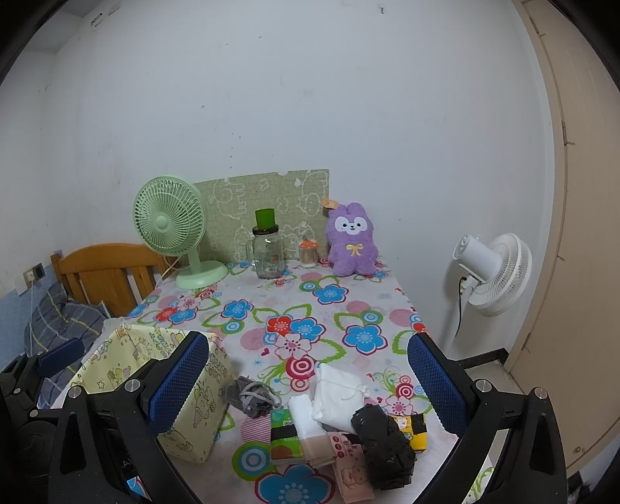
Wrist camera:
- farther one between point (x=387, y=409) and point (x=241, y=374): point (x=241, y=374)
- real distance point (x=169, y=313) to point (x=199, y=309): 8.4 centimetres
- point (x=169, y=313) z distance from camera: 51.2 centimetres
